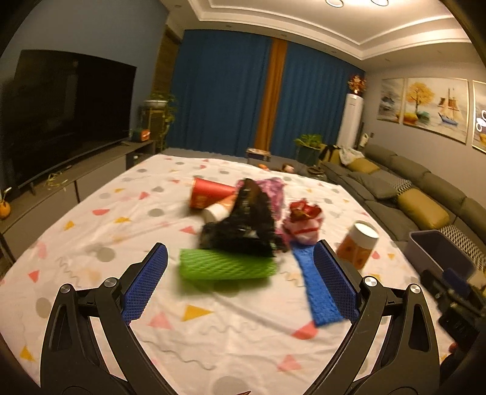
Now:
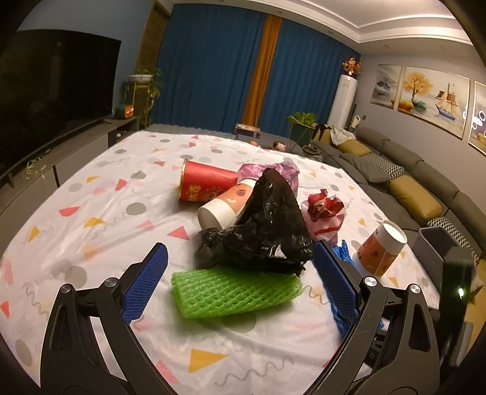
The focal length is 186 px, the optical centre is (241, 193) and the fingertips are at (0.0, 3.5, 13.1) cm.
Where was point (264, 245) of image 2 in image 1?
[241, 227]
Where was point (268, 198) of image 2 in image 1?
[246, 198]
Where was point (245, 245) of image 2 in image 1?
[229, 229]
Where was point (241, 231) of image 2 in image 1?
[227, 220]
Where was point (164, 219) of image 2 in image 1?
[177, 220]
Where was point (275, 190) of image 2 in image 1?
[252, 193]
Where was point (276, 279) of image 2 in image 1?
[255, 260]
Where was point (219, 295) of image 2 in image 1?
[211, 266]
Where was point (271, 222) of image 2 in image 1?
[247, 213]
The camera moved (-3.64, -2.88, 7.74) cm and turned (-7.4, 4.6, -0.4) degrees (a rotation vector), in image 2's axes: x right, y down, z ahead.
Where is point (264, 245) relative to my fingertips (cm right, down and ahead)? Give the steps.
Match in image 1: (241, 227)
Lens distortion: small
With the camera's turn undone = (241, 227) rotated by (7.4, -4.6, 0.4) degrees = (226, 203)
Shift in y = 203 - 245 = -42 px
Pixels from centre = 203 - 193 = 10 px
Depth = (focal length × move down - pixels from centre × move ahead) / shift = (186 × (-2.88) - 10 × 7.74) / (-42) = (-535.68 - 77.4) / (-42) = -613.08 / (-42) = 14.6 cm
Right of the camera = (x - centre x) × depth / focal length = (264 - 241) × 14.6 / 186 = 1.8 cm
Down from the camera = (y - centre y) × depth / focal length = (245 - 193) × 14.6 / 186 = 4.1 cm
Offset = (right, down, depth) - fingertips = (1.8, 4.1, 14.6) - (0.0, 3.5, 13.1) = (1.8, 0.6, 1.5) cm
Between the fingers? maybe
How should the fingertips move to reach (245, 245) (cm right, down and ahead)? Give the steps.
Match in image 1: (229, 229)
Lens distortion: small
With the camera's turn undone = (229, 229) rotated by (7.4, -4.6, 0.4) degrees = (214, 205)
Shift in y = 205 - 245 = -40 px
Pixels from centre = 205 - 193 = 12 px
Depth = (focal length × move down - pixels from centre × move ahead) / shift = (186 × (-2.88) - 12 × 7.74) / (-40) = (-535.68 - 92.88) / (-40) = -628.56 / (-40) = 15.7 cm
Right of the camera ≈ 0.3 cm
Down from the camera ≈ 4.6 cm
Offset = (right, down, depth) - fingertips = (0.3, 4.6, 15.7) - (0.0, 3.5, 13.1) = (0.3, 1.1, 2.6) cm
Between the fingers? no
